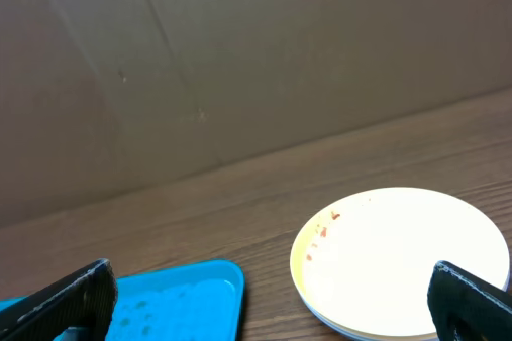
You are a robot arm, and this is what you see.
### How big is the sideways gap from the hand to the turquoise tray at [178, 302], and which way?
10.2 cm left

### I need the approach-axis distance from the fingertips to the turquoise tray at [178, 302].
18.7 cm

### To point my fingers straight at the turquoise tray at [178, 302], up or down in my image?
down

